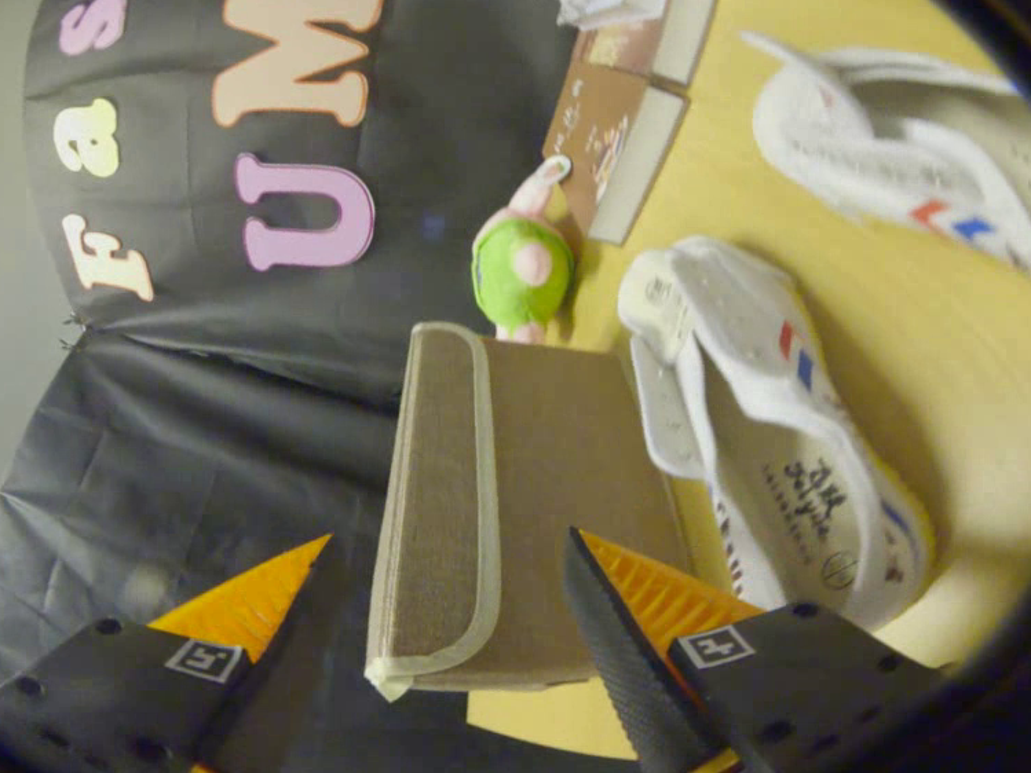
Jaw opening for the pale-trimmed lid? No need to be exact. 2 inches.
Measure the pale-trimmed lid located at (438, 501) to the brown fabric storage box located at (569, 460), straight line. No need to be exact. 3 inches.
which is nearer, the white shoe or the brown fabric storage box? The white shoe.
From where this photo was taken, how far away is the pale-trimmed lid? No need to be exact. 8 inches.
